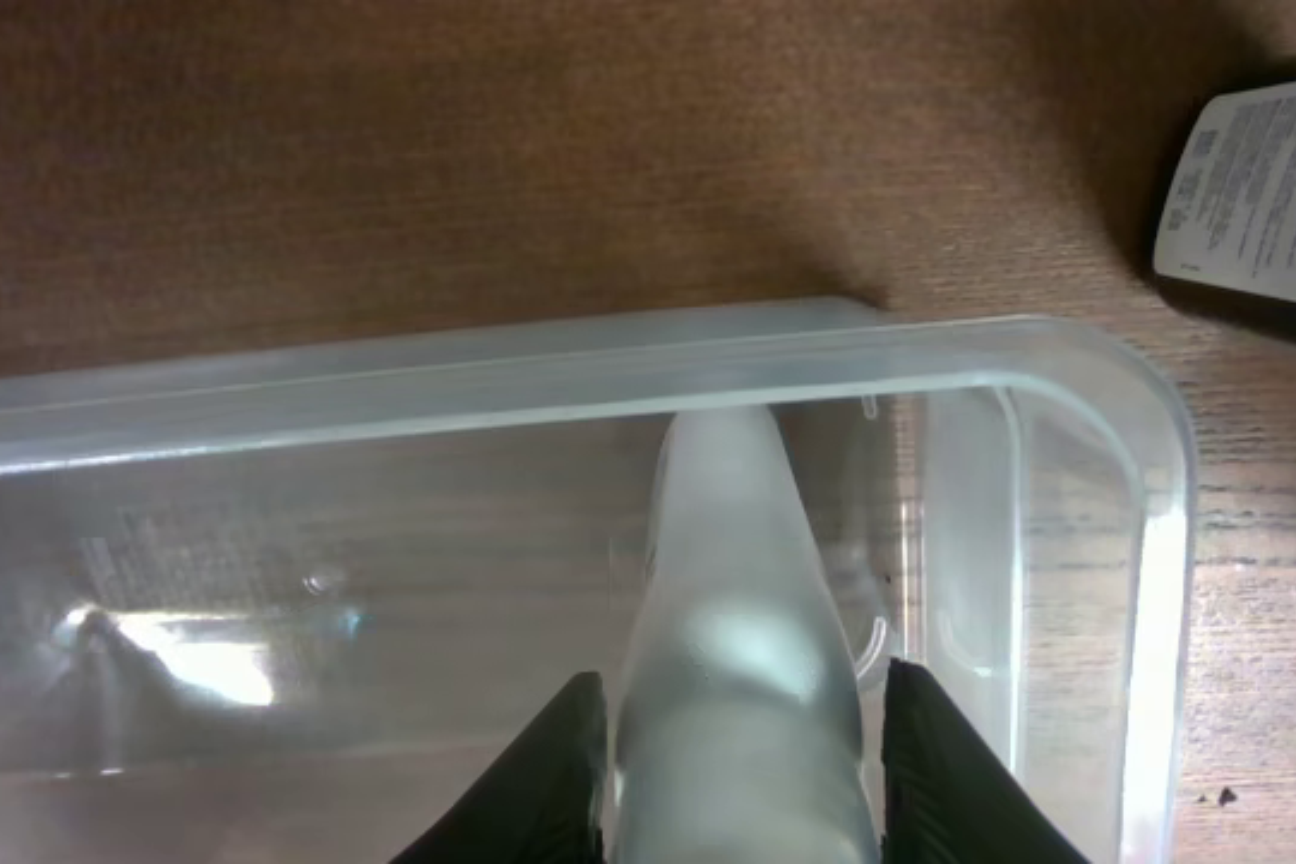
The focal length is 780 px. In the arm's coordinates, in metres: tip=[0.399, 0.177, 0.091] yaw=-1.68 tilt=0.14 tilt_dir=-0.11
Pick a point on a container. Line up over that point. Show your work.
Container: at (303, 543)
Spot straight below the gripper: (713, 715)
Gap right in the image ≈ -0.106 m
Gap up in the image ≈ -0.025 m, after correcting for the viewing angle (in raw pixels, the point is above the landing spot)
Image right, in the arm's axes = (cos(yaw), sin(yaw)) = (cos(-1.68), sin(-1.68)) = (-0.109, -0.994)
Image up, in the arm's axes = (-sin(yaw), cos(yaw)) = (0.994, -0.109)
Move = gap right × image right + gap up × image up = -0.106 × (-0.109, -0.994) + (-0.025) × (0.994, -0.109) = (-0.013, 0.108) m
Target = tip + move = (0.399, 0.177) + (-0.013, 0.108) = (0.386, 0.285) m
Length of the move = √((-0.013)² + 0.108²) = 0.109 m
Already lined up (within 0.02 m)? 0.109 ≥ 0.02, so no
